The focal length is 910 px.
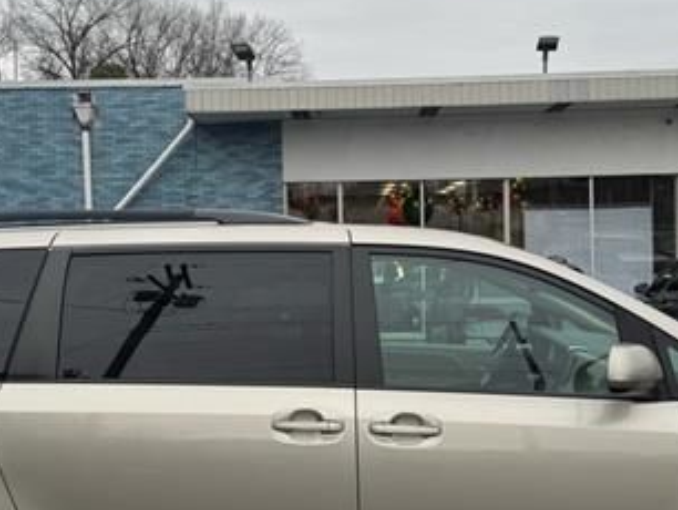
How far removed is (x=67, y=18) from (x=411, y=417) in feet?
178

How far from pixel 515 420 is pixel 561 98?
10067mm

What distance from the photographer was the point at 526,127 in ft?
45.1

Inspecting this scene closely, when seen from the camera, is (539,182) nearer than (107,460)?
No

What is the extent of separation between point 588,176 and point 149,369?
11562 millimetres

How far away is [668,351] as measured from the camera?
327cm

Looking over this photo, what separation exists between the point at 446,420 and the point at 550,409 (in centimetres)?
37

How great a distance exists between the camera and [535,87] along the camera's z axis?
40.6ft

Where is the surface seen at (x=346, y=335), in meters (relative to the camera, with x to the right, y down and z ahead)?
(0.03, 0.29, 3.26)

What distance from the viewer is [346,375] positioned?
320cm

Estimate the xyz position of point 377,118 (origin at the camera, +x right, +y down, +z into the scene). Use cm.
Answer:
(59, -207, 1377)

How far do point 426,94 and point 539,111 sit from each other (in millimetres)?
2109

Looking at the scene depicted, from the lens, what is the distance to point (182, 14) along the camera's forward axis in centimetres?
5293

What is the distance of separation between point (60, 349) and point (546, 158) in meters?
11.4

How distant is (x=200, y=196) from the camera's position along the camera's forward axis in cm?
1417

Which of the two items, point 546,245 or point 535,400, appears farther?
point 546,245

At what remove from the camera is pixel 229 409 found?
3139 mm

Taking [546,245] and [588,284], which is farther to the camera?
[546,245]

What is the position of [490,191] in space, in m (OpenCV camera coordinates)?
(2.33, -0.97, 14.00)

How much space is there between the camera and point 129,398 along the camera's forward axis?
317 cm

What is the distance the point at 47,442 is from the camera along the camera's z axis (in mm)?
3124
